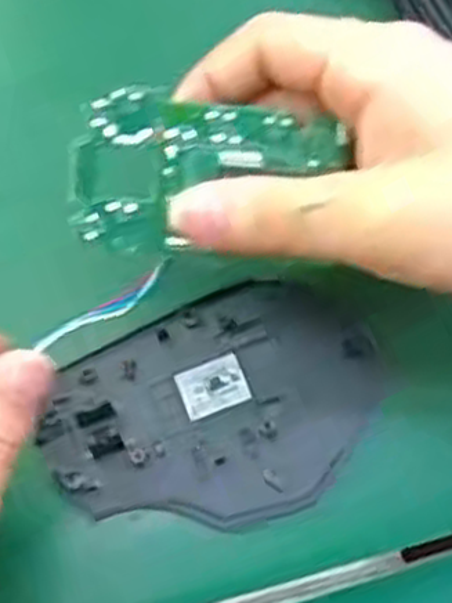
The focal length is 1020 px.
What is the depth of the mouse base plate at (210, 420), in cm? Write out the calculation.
Opposite edges: (48, 405), (379, 405)
Actual span ≈ 10.7 cm
Span in the image = 379 − 48 = 331 px
Depth = focal length × actual span ÷ span in the image = 1020 × 10.7 ÷ 331 = 33.0 cm
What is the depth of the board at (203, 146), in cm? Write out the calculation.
Opposite edges: (86, 121), (353, 166)
Actual span ≈ 7.7 cm
Span in the image = √((353 − 86)² + (166 − 121)²) = 271 px
Depth = focal length × actual span ÷ span in the image = 1020 × 7.7 ÷ 271 = 29.0 cm
